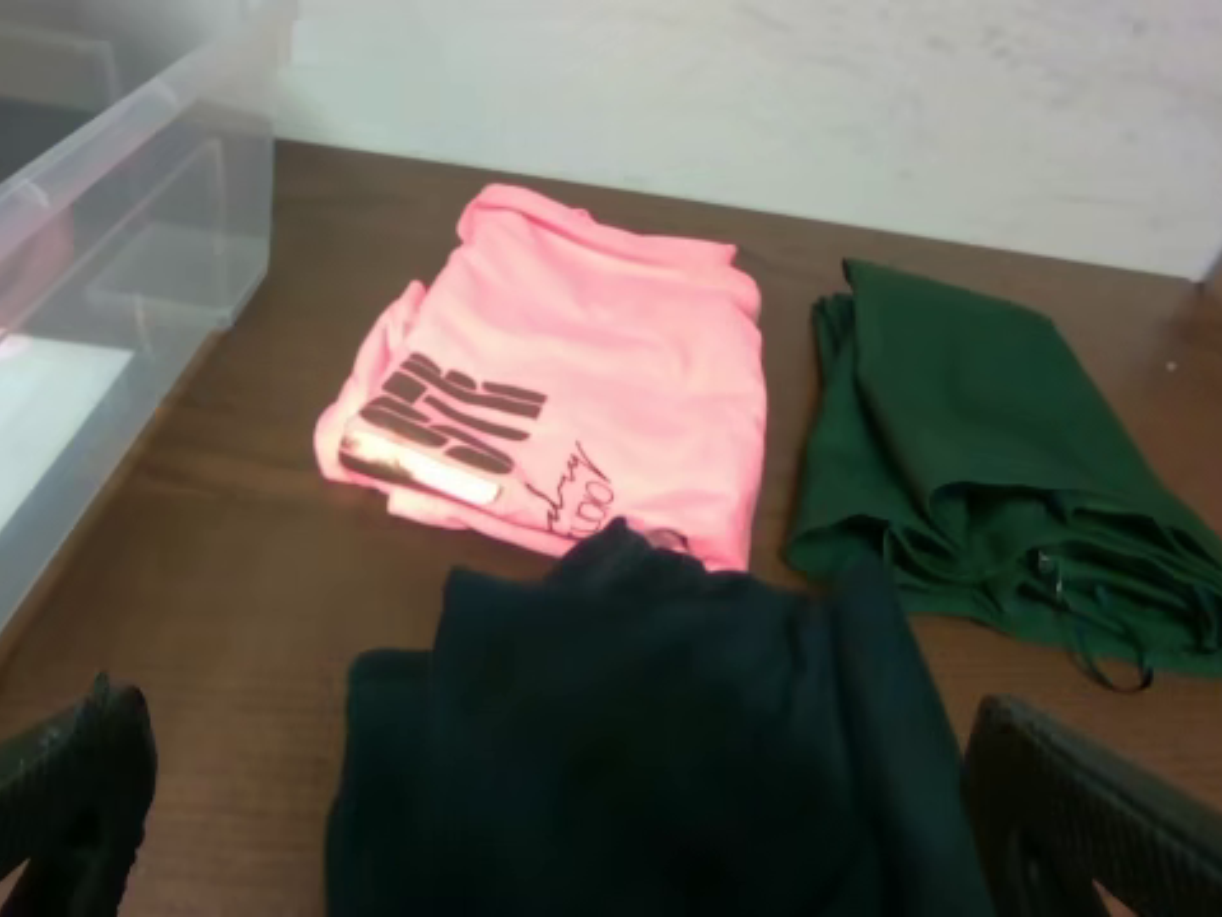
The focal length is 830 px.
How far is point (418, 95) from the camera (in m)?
0.560
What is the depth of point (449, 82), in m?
0.555
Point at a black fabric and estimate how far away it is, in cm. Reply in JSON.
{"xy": [655, 747], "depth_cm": 24.2}
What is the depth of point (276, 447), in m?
0.341
